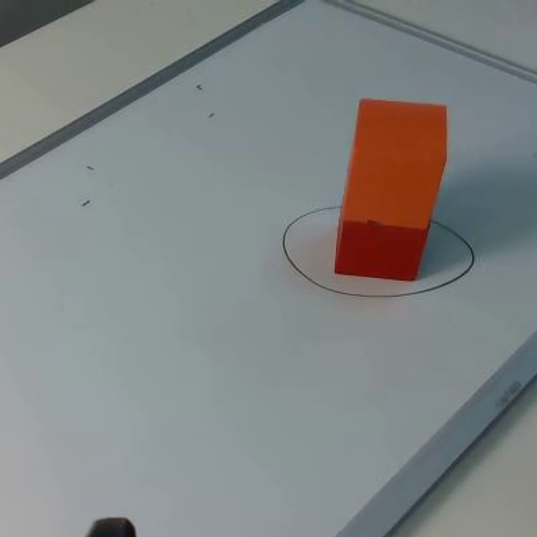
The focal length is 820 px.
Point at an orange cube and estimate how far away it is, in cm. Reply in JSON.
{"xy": [397, 162], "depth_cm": 45.9}
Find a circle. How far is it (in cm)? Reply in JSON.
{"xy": [311, 235], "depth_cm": 56.1}
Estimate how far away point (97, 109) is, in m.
0.680
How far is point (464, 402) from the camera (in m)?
0.465
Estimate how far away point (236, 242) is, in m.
0.562
